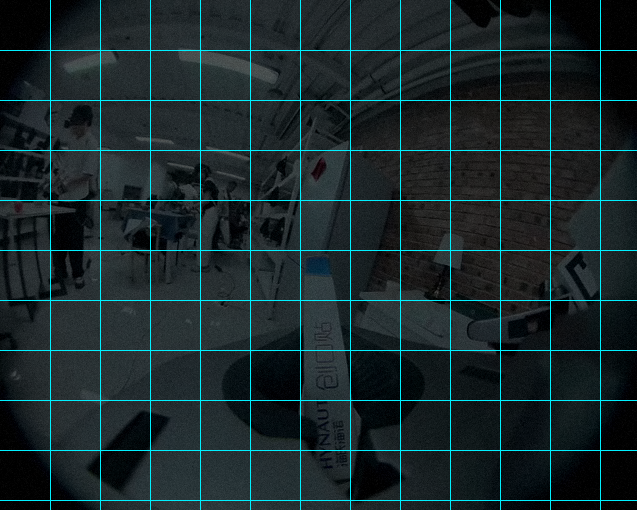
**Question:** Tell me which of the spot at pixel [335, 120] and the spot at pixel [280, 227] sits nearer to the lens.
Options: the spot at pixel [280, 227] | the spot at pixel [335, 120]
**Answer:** the spot at pixel [280, 227]

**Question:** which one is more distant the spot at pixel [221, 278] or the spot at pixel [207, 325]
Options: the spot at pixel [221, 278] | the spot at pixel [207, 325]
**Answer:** the spot at pixel [221, 278]

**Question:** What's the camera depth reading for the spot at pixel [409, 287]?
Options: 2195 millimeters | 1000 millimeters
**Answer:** 1000 millimeters

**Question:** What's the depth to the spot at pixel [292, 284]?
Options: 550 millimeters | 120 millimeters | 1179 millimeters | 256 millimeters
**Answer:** 1179 millimeters

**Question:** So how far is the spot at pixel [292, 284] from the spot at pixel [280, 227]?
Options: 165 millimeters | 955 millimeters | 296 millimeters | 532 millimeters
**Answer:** 532 millimeters

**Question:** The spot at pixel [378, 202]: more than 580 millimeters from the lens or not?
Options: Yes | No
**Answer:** Yes

